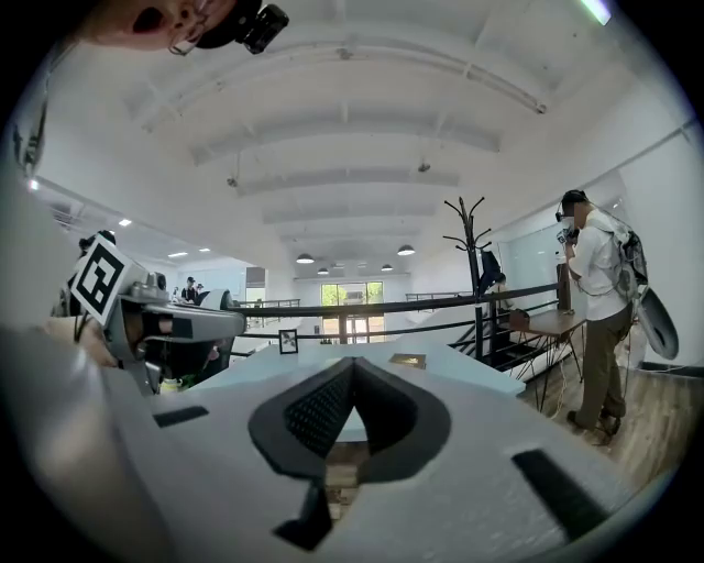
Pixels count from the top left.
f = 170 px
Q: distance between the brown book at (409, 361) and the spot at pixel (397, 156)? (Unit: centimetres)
Just about 354.5 cm.

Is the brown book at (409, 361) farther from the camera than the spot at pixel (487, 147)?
No

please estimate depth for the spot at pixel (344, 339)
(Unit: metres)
Its depth is about 1.250 m.

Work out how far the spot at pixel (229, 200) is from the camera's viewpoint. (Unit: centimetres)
That's 333.3 cm.

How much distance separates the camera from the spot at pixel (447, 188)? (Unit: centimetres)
Close to 364.5 cm.

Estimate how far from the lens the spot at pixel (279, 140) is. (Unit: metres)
Around 2.118 m.

